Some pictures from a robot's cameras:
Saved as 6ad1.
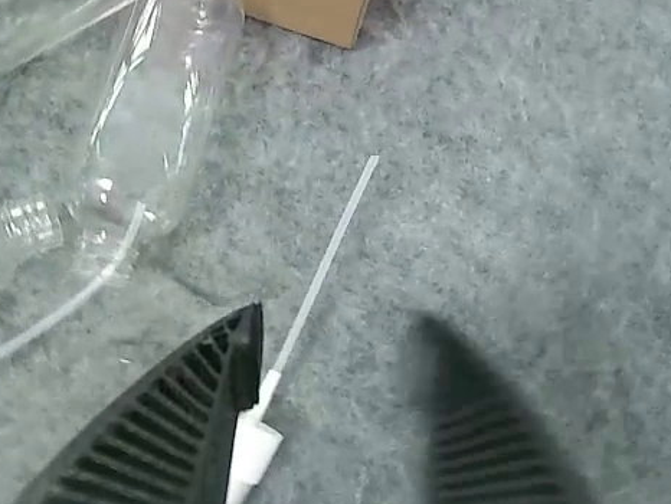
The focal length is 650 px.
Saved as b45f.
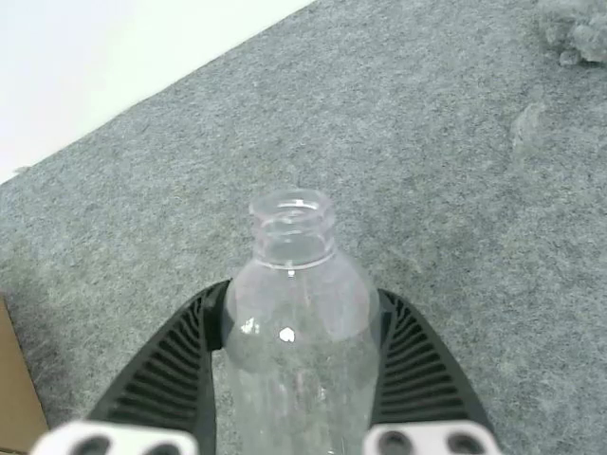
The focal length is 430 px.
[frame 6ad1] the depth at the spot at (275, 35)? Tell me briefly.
Looks like 262 mm.
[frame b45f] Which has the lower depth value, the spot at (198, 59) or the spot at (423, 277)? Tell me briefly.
It's the spot at (423, 277).
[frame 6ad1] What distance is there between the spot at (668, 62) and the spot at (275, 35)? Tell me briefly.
My estimate is 166 mm.
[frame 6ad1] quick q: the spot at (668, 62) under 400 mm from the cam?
Yes
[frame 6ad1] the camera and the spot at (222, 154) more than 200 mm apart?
Yes
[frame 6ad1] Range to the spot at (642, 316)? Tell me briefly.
The spot at (642, 316) sits about 245 mm away.
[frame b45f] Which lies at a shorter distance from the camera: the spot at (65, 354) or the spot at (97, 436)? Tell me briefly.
It's the spot at (97, 436).
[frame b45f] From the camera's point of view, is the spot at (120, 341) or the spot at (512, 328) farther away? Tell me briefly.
The spot at (120, 341) is further away.
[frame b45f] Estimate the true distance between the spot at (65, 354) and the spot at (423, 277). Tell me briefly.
Approximately 239 mm.
